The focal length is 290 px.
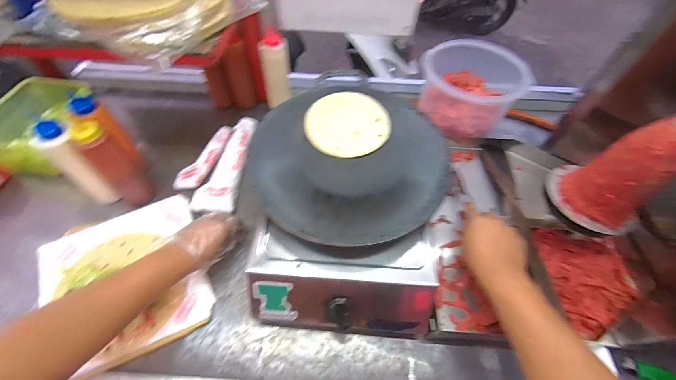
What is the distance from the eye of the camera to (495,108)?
0.653 metres

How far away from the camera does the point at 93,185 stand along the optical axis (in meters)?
0.568

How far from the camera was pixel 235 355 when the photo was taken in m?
0.470

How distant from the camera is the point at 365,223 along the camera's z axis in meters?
0.433

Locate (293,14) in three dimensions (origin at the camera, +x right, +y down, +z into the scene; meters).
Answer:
(-0.097, -0.384, 0.645)

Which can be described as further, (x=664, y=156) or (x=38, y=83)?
(x=38, y=83)

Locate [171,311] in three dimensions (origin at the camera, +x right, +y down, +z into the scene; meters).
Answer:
(-0.279, 0.204, 0.494)

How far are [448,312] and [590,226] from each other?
24.7cm

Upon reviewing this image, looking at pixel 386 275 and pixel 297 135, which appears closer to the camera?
pixel 386 275

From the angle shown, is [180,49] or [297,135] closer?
[180,49]

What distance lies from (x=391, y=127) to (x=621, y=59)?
38.7 cm

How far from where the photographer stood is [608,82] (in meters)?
0.505

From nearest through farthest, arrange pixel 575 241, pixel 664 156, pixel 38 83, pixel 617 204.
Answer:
pixel 664 156, pixel 617 204, pixel 575 241, pixel 38 83

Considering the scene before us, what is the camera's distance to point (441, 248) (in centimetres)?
53.2

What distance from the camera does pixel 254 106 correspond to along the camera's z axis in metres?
0.823

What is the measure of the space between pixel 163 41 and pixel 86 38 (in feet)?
0.385

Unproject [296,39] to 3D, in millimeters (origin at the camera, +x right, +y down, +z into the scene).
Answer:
(-227, -816, 1596)

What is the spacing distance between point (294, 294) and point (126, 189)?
16.23 inches

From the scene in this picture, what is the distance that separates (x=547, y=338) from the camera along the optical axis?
33.8 centimetres

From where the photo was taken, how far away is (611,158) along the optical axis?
0.402 metres

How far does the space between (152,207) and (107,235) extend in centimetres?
9.0

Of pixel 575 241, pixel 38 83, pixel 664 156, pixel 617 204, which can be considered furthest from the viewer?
pixel 38 83

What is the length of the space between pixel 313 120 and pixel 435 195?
25.3 cm
